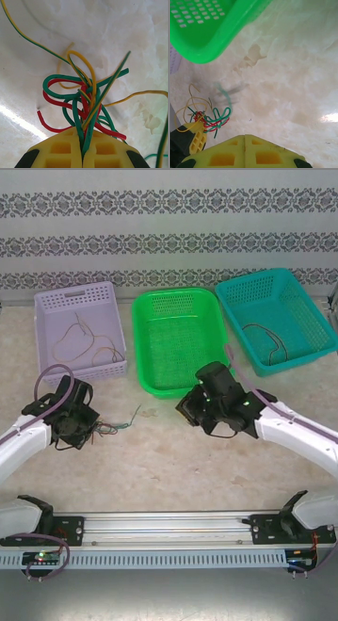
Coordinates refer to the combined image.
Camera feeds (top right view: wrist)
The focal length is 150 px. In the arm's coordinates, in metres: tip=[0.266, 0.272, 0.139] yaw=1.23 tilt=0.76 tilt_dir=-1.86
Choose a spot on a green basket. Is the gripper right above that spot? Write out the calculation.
Green basket: at (197, 24)
Going straight down, the gripper lands at: (321, 77)
Error right in the image ≈ -0.144 m
Error up in the image ≈ 0.052 m
Image right, in the arm's axes = (cos(yaw), sin(yaw)) = (cos(1.23), sin(1.23)) = (0.334, 0.942)
Image up, in the arm's axes = (-sin(yaw), cos(yaw)) = (-0.942, 0.334)
Move = error right · image right + error up · image up = -0.144 · (0.334, 0.942) + 0.052 · (-0.942, 0.334) = (-0.097, -0.118) m
Target = tip + move = (0.266, 0.272) + (-0.097, -0.118) = (0.169, 0.154) m
Distance to move = √((-0.097)² + (-0.118)²) = 0.153 m
Lined up (within 0.02 m)? 0.153 ≥ 0.02, so no
